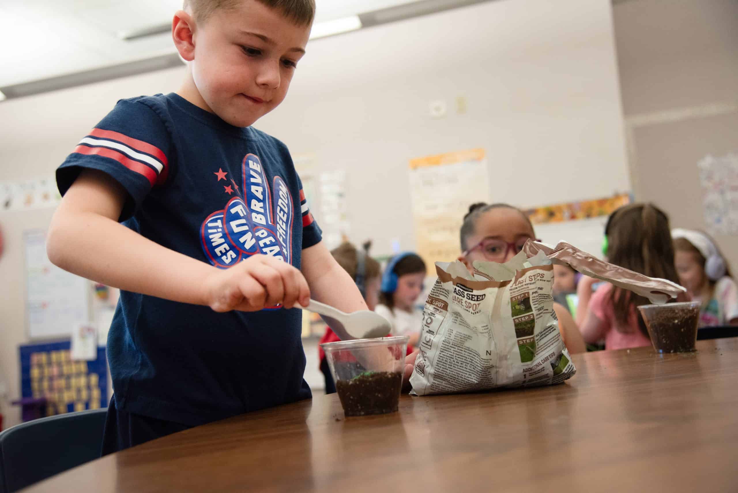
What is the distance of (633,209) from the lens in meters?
2.07

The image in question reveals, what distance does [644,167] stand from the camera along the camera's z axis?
12.4 feet

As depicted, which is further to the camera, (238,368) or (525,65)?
(525,65)

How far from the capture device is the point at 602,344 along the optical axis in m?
2.04

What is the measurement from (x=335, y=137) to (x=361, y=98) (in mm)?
290

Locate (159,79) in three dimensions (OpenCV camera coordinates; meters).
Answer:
(-1.38, -1.10, 4.19)

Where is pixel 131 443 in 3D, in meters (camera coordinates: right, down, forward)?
(-0.29, 0.24, 0.78)

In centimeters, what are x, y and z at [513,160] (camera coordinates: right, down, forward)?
(83, -49, 362)

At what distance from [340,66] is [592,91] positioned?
4.87ft

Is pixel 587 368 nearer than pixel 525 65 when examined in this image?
Yes

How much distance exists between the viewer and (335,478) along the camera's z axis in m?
0.42

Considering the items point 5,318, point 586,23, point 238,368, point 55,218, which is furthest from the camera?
point 5,318

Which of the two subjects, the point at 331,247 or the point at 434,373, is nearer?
the point at 434,373

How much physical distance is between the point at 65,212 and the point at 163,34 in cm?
337

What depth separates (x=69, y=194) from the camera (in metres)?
0.71

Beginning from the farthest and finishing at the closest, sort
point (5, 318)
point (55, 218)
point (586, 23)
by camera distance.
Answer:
point (5, 318), point (586, 23), point (55, 218)

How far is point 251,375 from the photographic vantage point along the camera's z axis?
2.76ft

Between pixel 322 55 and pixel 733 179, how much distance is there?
254 centimetres

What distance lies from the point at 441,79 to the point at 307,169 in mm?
1002

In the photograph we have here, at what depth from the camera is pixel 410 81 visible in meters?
3.85

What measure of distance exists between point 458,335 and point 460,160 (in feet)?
9.96

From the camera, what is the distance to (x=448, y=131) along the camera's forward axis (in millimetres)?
3777

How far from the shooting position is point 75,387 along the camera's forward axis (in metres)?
4.49
